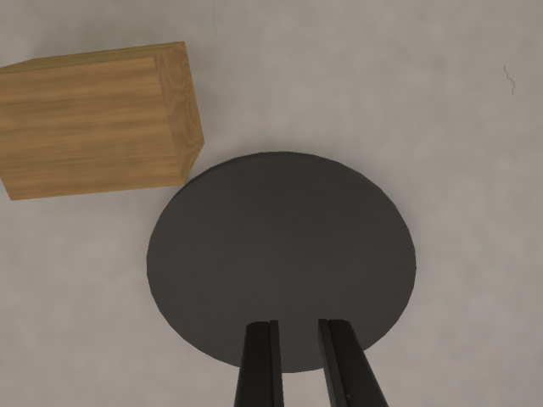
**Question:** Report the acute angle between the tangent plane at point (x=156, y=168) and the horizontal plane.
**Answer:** 0 deg

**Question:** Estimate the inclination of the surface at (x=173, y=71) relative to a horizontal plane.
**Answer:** 90 deg

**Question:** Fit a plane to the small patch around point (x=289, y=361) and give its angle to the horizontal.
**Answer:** 0 deg

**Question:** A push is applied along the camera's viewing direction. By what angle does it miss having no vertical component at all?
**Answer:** 62 deg

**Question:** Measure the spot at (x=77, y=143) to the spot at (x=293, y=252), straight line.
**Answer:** 0.07 metres

